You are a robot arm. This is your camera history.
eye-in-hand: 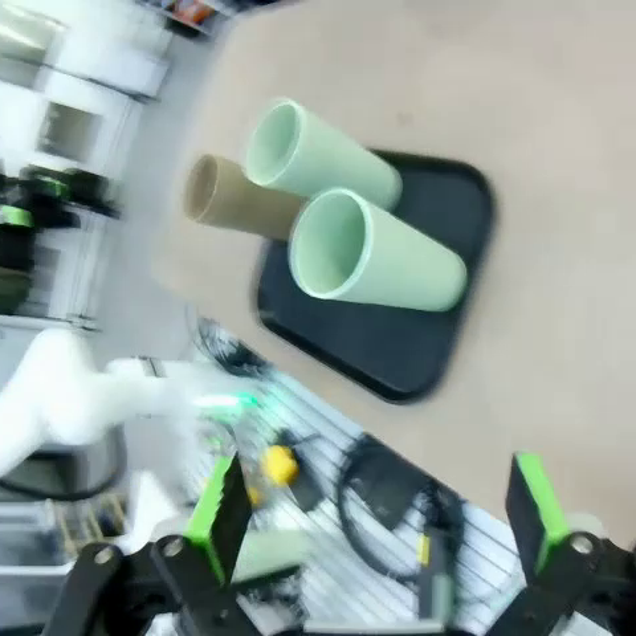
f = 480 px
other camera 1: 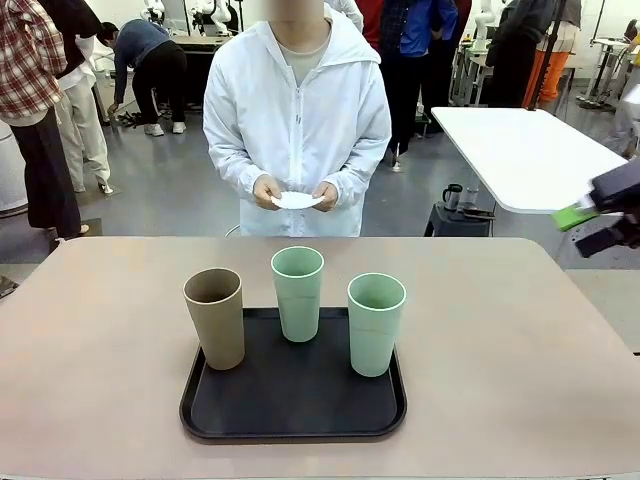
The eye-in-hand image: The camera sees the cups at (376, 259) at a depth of 35.1 centimetres.
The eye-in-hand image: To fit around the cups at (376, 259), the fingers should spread 7.9 centimetres.
